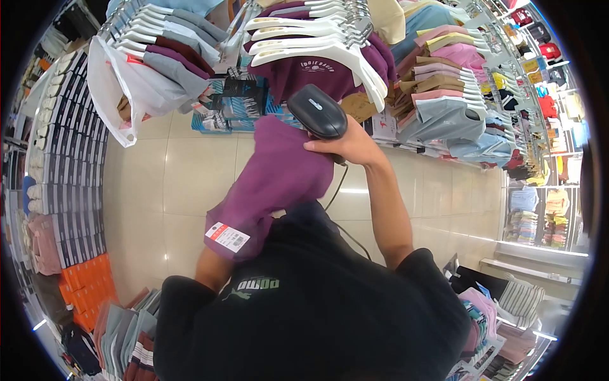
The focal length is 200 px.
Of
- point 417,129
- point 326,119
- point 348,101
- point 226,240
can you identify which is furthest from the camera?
point 348,101

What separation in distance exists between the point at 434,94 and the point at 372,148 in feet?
1.72

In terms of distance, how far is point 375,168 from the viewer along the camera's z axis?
324 mm

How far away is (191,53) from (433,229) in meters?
2.29

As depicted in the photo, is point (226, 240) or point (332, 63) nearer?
point (226, 240)

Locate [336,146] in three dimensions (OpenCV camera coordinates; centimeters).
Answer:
(6.1, -6.7, 30.0)

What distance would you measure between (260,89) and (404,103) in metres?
0.75

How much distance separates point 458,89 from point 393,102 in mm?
395

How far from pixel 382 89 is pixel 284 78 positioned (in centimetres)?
32.6

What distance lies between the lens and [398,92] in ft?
2.64

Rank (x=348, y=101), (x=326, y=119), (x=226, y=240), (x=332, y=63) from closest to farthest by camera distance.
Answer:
(x=326, y=119) → (x=226, y=240) → (x=332, y=63) → (x=348, y=101)

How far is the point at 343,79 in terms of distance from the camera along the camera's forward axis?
1.864ft

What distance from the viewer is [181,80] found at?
0.40 meters

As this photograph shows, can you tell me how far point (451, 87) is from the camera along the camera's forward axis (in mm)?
480

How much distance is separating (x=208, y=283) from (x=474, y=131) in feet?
3.84

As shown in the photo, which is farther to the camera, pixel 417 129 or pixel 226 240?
pixel 417 129

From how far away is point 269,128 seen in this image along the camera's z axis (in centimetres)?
32.1

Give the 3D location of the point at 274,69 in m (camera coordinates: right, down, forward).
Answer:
(-0.078, -0.393, 0.548)

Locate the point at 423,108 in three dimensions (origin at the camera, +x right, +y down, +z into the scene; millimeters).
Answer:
(449, -291, 549)

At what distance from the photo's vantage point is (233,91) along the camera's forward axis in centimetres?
92.3

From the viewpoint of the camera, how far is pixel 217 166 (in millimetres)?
1470

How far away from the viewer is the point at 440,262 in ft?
5.66
